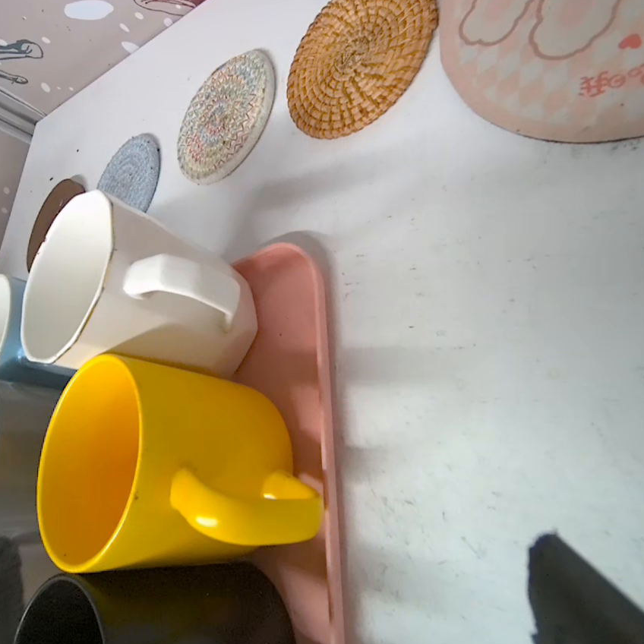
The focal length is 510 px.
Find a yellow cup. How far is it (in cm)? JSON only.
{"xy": [167, 483], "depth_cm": 19.3}
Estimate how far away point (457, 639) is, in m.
0.191
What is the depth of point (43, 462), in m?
0.235
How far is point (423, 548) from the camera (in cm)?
20.9
